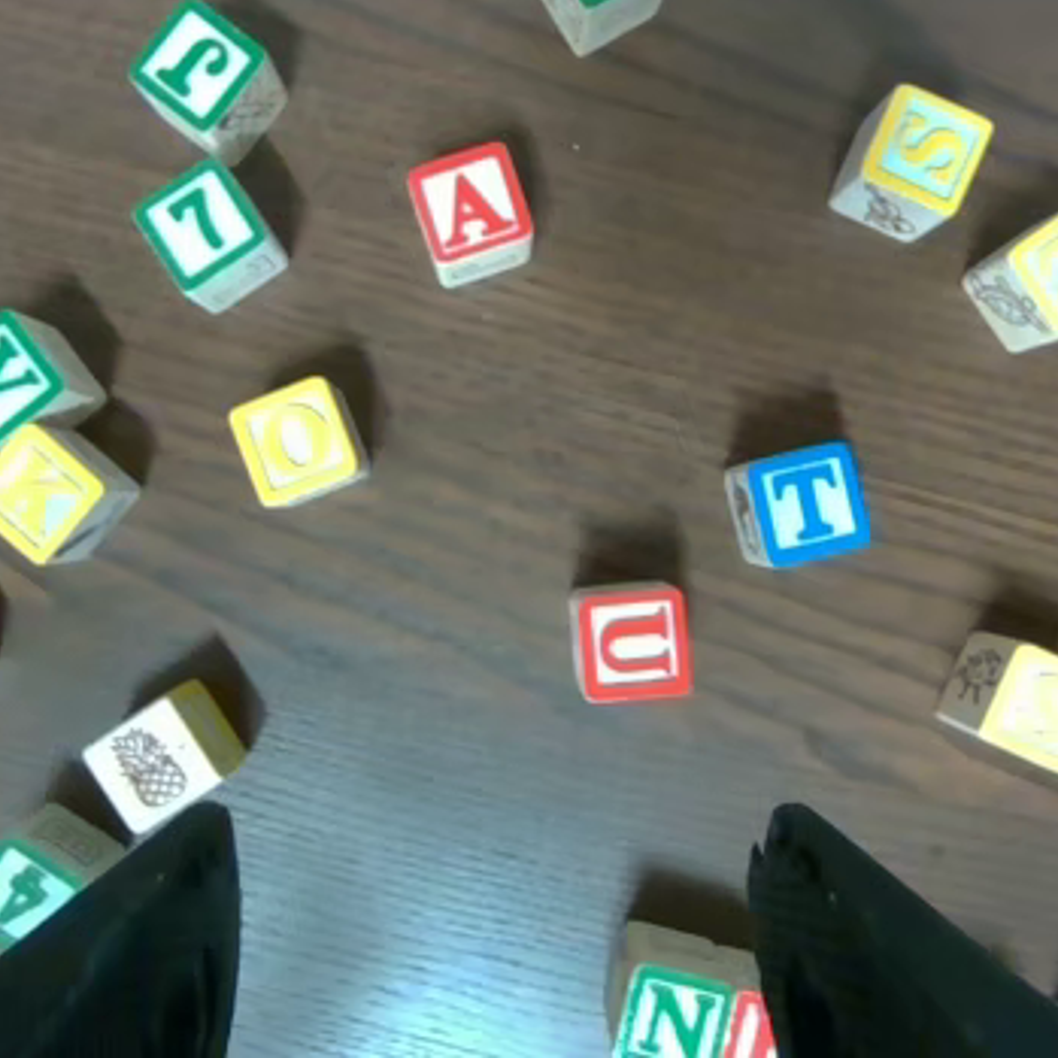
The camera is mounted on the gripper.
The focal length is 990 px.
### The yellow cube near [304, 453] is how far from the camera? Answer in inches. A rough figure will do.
11 inches.

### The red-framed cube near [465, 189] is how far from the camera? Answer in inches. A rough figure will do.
11 inches.

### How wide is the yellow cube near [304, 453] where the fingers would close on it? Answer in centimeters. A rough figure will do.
3 centimeters.

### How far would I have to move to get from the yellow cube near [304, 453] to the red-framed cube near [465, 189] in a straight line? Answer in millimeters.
87 millimeters.

